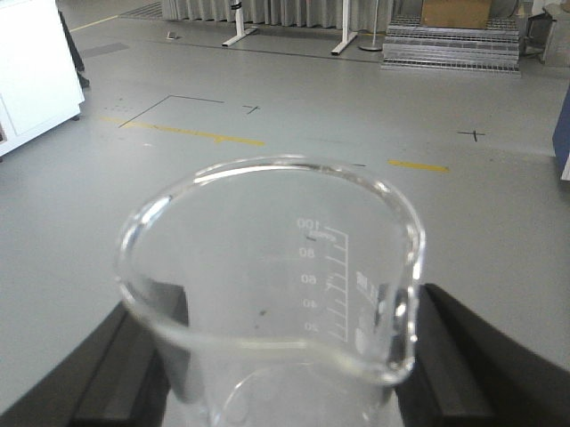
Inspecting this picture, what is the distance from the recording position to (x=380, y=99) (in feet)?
9.411

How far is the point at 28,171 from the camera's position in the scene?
7.303 feet

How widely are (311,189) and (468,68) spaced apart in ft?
11.532

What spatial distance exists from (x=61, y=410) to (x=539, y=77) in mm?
3644

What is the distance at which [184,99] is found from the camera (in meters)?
2.987

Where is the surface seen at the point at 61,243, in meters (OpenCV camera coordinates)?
(-0.875, 0.178, 1.739)

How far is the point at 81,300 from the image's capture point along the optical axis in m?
1.484

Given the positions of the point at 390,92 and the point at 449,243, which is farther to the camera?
the point at 390,92

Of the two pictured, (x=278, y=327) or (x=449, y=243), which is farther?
(x=449, y=243)

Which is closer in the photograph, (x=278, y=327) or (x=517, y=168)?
(x=278, y=327)

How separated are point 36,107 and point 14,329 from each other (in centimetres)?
149.0

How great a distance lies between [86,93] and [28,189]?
4.187ft

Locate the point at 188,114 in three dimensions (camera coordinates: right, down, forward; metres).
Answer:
(-0.600, -0.529, 2.769)

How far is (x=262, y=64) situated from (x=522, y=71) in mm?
1941

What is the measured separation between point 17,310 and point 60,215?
0.533 meters

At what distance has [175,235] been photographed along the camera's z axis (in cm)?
13.4

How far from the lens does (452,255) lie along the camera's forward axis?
1.597 meters

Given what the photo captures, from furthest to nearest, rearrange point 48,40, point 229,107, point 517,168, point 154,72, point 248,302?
point 154,72, point 229,107, point 48,40, point 517,168, point 248,302

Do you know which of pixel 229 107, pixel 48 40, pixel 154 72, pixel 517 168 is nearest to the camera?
pixel 517 168

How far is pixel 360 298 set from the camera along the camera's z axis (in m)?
0.143

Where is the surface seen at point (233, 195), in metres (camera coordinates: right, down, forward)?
(-0.017, -0.001, 0.145)

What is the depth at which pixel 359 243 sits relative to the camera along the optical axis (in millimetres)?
140

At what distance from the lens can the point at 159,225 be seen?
0.413 feet
